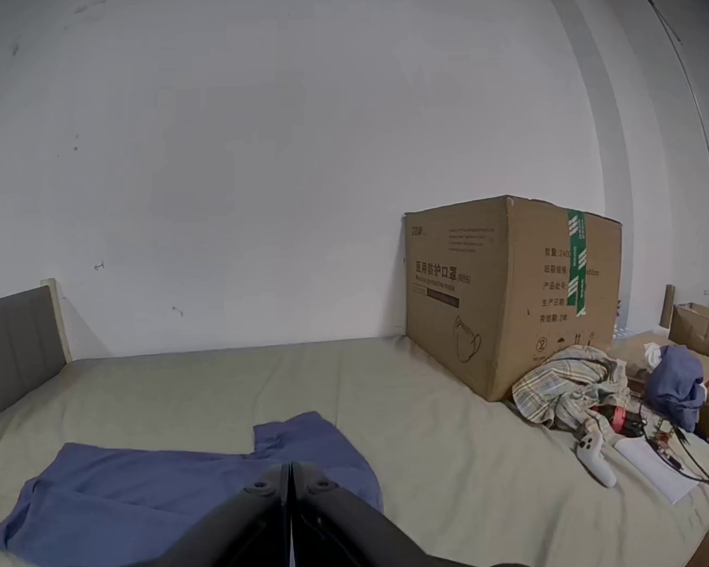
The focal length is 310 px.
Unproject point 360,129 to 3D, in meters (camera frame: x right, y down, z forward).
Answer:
(0.042, -0.607, 1.137)

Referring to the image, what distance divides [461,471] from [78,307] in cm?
146.0

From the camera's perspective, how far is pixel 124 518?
271mm

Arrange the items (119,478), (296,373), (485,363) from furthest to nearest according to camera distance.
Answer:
(296,373)
(485,363)
(119,478)

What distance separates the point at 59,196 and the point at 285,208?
0.995 meters

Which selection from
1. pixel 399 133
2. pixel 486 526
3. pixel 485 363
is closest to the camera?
pixel 486 526

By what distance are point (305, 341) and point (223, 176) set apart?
715mm

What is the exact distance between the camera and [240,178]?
3.476 ft

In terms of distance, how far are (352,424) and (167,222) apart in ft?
3.201

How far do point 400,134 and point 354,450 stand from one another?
114.4 cm

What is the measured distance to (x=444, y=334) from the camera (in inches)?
37.82

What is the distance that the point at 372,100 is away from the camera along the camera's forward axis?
1131mm

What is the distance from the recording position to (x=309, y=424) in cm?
57.6

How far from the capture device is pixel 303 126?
1087 mm

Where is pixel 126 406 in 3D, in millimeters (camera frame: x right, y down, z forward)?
(-596, 310, 608)

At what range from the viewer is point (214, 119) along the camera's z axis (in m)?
1.003

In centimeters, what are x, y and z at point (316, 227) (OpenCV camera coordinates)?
(-13.7, -21.3, 115.2)

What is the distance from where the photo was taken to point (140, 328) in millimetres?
1022

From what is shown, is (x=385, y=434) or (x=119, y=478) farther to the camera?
(x=385, y=434)

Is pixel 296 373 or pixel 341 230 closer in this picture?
pixel 296 373

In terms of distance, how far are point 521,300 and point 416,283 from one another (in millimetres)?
515

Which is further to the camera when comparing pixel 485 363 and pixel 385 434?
pixel 485 363

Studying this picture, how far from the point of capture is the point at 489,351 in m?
0.724
